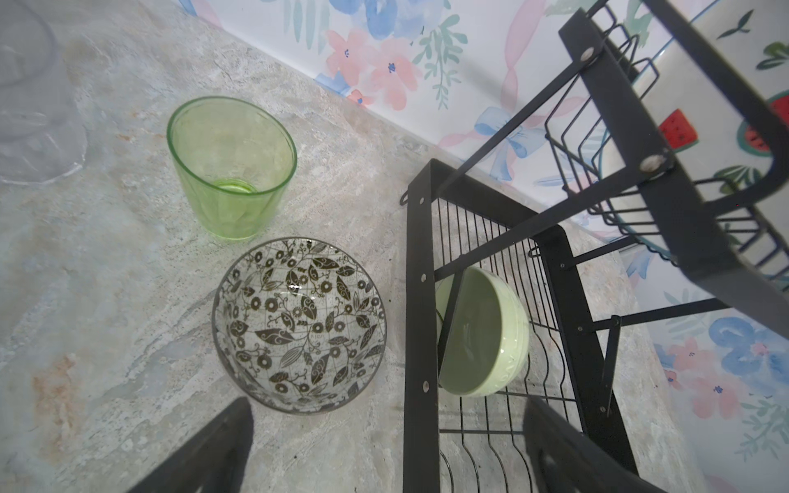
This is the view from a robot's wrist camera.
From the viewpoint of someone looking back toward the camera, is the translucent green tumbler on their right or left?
Right
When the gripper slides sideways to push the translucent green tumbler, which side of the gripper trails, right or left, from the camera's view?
Right
